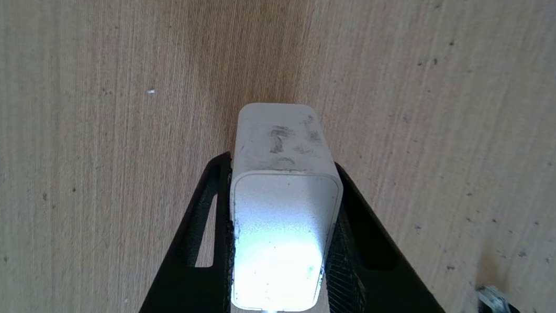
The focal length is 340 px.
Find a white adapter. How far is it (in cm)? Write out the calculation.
Pixel: (287, 188)
Edge pixels: (230, 207), (335, 219)
Span in pixels = sqrt((335 - 230)**2 + (219 - 207)**2) = 106 px
Actual span ~ 3.0 cm
Depth = focal length * actual span / span in pixels = 340 * 3.0 / 106 = 9.6 cm
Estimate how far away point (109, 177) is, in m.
0.143
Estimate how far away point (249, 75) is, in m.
0.138
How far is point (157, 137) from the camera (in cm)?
14.1
